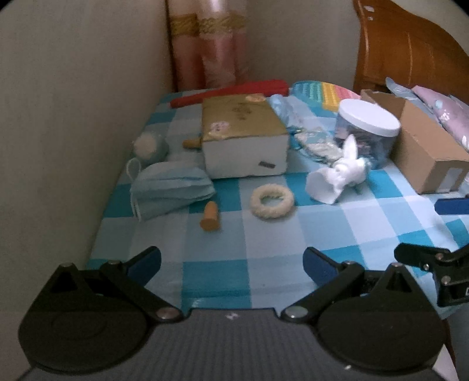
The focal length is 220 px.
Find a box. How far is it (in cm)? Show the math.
Location: (245, 138)
Edges: (202, 138), (287, 133)
Span in pixels = √((287 - 202)² + (138 - 133)²) = 85 px
Real span ≈ 9.0 cm
Depth = focal length × real span / span in pixels = 220 × 9.0 / 85 = 23.3 cm
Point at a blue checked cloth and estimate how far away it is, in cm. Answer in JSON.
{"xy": [248, 263], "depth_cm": 17.9}
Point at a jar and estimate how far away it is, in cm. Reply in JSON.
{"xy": [375, 129], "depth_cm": 22.4}
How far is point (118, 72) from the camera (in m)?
0.254
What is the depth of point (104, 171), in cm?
23.6
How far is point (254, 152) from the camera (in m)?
0.232
